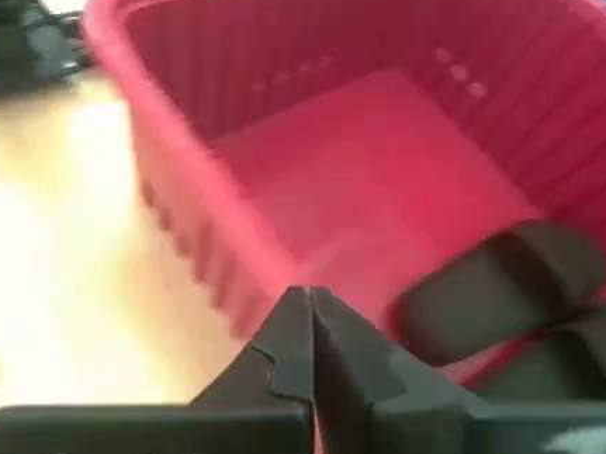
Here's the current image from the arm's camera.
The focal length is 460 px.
### Camera distance of the point at (x=176, y=167)?
A: 10.1 inches
B: 5.2 inches
A: 10.1 inches

### quick q: the point at (x=482, y=65) under 10 inches from the cam?
A: No
B: Yes
A: No

### Estimate how far from the lens the point at (x=281, y=94) is.
A: 45.0 inches
B: 9.6 inches
C: 20.8 inches
C: 20.8 inches

### distance from camera to the point at (x=494, y=283)?
A: 12.3 inches
B: 18.6 inches
B: 18.6 inches

